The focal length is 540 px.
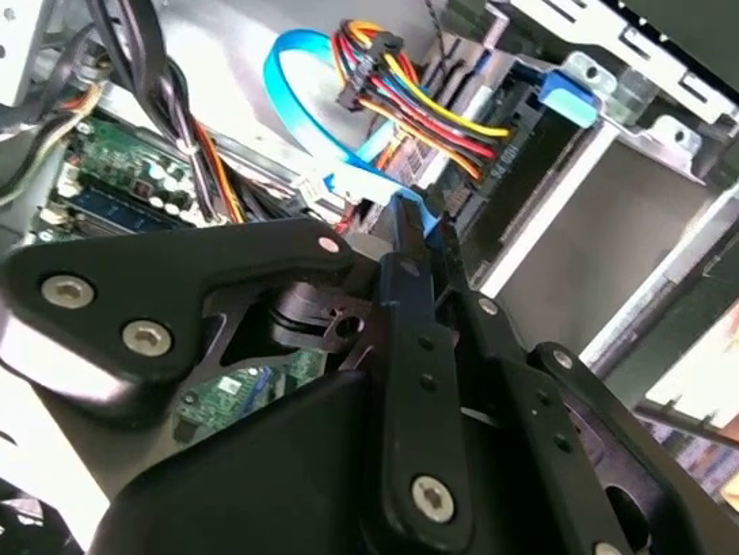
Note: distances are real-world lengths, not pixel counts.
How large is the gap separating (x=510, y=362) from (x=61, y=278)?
0.246 ft

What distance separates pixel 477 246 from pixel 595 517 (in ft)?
0.388

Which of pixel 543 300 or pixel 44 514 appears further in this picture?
pixel 44 514

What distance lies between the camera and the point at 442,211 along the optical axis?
16.0 centimetres

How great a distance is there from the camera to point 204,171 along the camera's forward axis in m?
0.250

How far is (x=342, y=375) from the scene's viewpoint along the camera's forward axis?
3.48 inches

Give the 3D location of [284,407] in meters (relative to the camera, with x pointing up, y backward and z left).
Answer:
(-0.019, -0.077, 0.012)

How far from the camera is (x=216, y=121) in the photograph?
1.013 ft

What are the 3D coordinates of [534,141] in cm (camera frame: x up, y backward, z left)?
(4.2, -16.6, -5.2)

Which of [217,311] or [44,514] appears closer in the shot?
[217,311]

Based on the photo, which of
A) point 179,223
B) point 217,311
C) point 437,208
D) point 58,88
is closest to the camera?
point 217,311

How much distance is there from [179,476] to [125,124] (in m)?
0.285

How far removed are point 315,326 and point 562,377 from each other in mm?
52

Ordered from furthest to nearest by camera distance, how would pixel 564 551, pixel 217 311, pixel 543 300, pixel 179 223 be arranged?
pixel 179 223, pixel 543 300, pixel 217 311, pixel 564 551

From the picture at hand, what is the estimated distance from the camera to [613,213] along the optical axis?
0.783 feet

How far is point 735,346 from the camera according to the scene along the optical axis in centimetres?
38.8

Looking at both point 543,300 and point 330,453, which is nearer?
point 330,453

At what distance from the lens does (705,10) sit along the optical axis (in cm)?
13.2

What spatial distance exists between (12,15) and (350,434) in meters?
0.139

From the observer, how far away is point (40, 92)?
0.226 m

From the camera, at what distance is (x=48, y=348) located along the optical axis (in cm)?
6.4

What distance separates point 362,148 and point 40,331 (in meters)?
0.209

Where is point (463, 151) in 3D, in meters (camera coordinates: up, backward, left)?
(0.038, -0.159, -0.028)
